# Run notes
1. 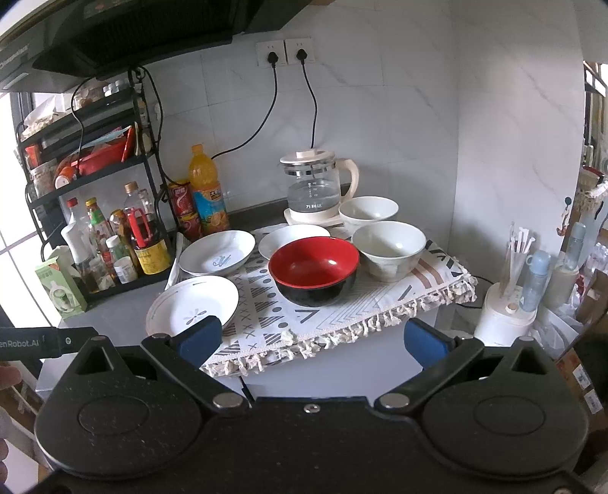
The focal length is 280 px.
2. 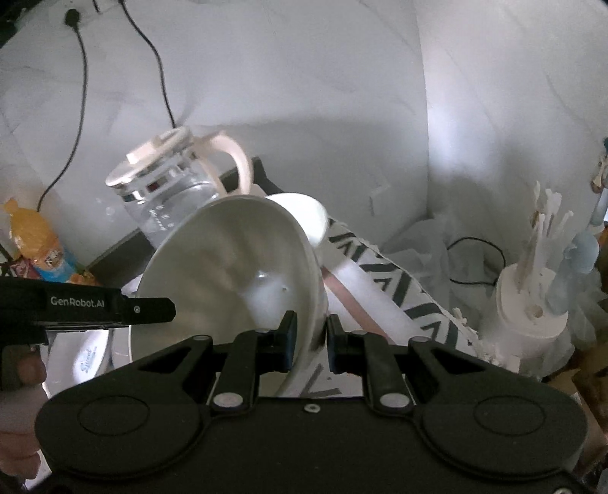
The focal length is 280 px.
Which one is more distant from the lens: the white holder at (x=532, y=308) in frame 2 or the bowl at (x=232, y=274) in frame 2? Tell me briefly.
The white holder, it's more distant.
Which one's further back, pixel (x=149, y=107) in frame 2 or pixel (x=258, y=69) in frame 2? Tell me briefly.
Looks like pixel (x=258, y=69) in frame 2.
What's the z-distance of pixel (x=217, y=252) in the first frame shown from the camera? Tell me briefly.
Approximately 75 cm.
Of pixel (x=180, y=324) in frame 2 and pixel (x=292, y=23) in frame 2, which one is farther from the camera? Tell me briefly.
I'd go with pixel (x=292, y=23) in frame 2.
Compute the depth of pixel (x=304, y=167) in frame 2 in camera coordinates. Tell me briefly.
67 cm, roughly.
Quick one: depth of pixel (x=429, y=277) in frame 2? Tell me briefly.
I'd say 86 cm.
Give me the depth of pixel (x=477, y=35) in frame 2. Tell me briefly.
Roughly 44 cm from the viewpoint.
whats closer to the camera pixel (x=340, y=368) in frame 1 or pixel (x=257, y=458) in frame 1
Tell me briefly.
Pixel (x=257, y=458) in frame 1 is closest.
